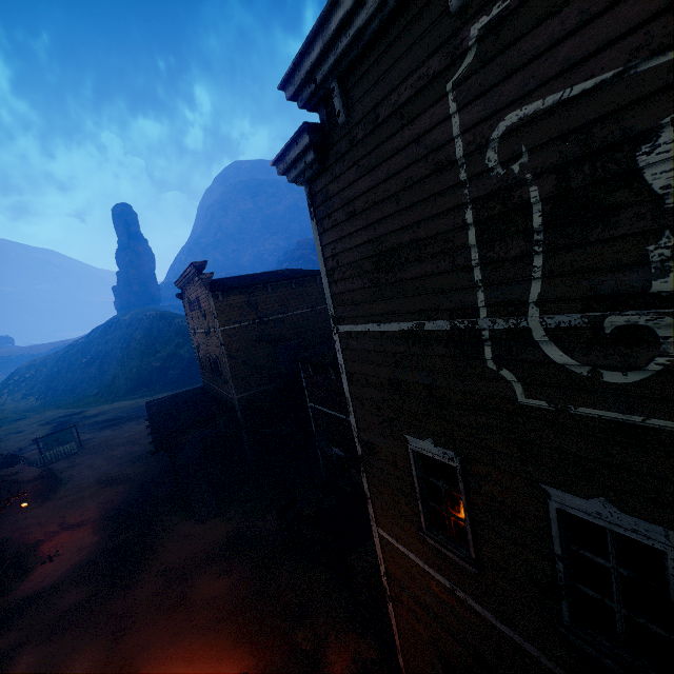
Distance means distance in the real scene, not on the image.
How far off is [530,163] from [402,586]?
7043mm

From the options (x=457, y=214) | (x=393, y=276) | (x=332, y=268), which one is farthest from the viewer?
(x=332, y=268)

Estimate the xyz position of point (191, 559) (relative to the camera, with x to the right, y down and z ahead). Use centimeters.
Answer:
(-610, 932, 1410)

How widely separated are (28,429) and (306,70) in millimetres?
60190

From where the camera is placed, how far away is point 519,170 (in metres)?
2.93

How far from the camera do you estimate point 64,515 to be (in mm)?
20000

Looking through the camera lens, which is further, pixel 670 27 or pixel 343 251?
pixel 343 251

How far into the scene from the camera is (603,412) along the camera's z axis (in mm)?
2809

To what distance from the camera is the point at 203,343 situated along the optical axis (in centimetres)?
2338

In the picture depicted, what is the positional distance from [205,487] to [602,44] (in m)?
20.9

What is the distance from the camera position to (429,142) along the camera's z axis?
143 inches

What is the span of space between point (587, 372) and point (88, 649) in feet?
53.4

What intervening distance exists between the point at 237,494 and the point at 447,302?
18154 millimetres

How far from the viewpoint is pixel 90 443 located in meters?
33.2

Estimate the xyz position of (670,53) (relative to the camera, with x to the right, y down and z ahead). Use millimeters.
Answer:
(2046, -1742, 2068)

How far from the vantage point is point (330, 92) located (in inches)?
187

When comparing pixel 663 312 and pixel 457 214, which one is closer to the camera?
pixel 663 312

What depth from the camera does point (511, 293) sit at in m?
3.25

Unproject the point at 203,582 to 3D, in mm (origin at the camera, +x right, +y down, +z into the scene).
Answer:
(-5028, 9281, 12719)

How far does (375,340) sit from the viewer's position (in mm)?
5238

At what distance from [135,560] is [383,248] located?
1773cm

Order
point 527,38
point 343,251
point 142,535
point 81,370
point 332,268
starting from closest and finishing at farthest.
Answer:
point 527,38 → point 343,251 → point 332,268 → point 142,535 → point 81,370

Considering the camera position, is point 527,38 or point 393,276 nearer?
point 527,38
